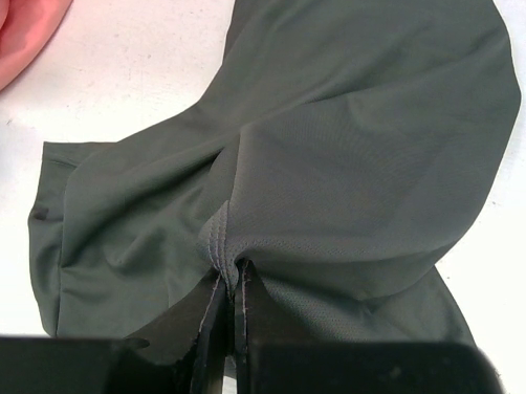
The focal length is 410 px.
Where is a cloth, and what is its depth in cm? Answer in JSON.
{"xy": [333, 159], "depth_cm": 26.1}
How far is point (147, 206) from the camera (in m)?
0.28
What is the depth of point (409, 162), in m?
0.27
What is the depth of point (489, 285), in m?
0.26
